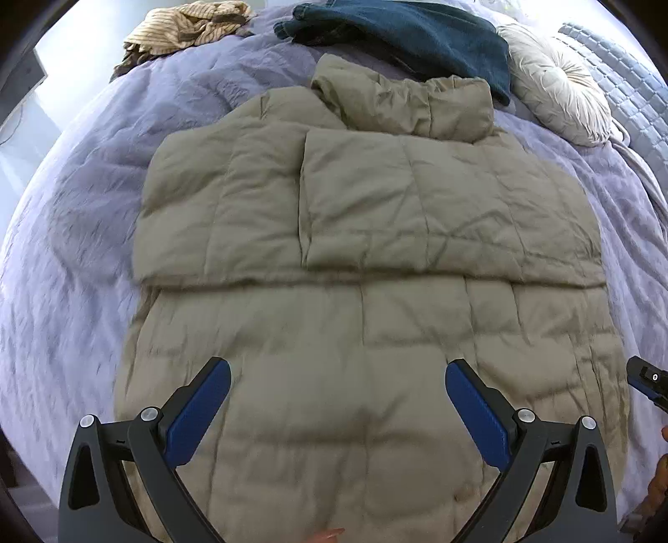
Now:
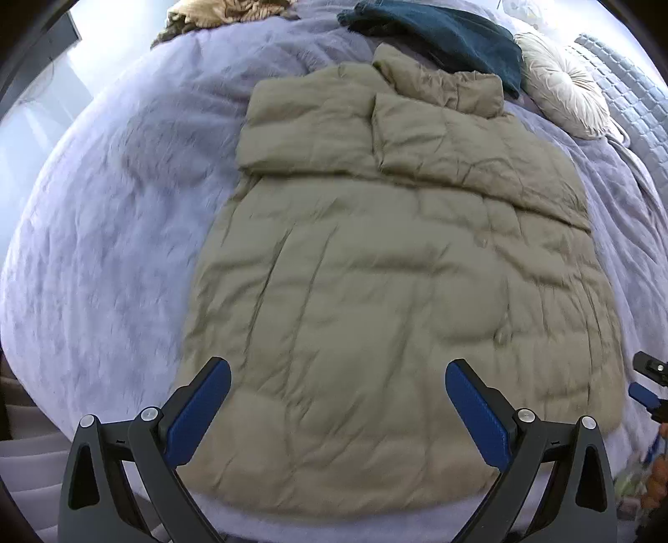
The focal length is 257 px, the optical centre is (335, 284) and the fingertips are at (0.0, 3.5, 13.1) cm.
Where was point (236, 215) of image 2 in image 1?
[139, 345]
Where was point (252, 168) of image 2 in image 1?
[146, 281]
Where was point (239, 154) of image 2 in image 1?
[135, 259]
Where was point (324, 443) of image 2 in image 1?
out of view
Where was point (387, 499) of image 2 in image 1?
out of view
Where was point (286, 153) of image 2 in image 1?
[176, 261]
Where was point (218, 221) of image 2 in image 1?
[125, 351]
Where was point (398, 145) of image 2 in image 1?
[333, 220]
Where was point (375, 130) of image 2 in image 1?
[302, 196]
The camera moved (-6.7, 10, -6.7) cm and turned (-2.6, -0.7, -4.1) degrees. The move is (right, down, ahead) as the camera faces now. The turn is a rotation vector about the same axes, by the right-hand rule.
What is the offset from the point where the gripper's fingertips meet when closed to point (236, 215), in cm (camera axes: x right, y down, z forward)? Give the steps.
In image 1: (139, 345)
Lens distortion: too large to triangulate
Estimated depth ≈ 23.1 cm
Right of the camera ≈ -9.7 cm
Down from the camera ≈ -6.7 cm
Offset = (right, down, depth) − fingertips = (-9.7, -6.7, 23.1) − (0.0, 3.5, 13.1) = (-9.7, -10.2, 10.0) cm
Would closing now pinch that exact spot? no
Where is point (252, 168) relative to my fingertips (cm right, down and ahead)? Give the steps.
In image 1: (146, 281)
Lens distortion: too large to triangulate
Estimated depth ≈ 24.0 cm
Right of the camera ≈ -8.7 cm
Down from the camera ≈ -12.2 cm
Offset = (right, down, depth) − fingertips = (-8.7, -12.2, 24.0) − (0.0, 3.5, 13.1) = (-8.7, -15.7, 10.9) cm
Would closing now pinch that exact spot? no
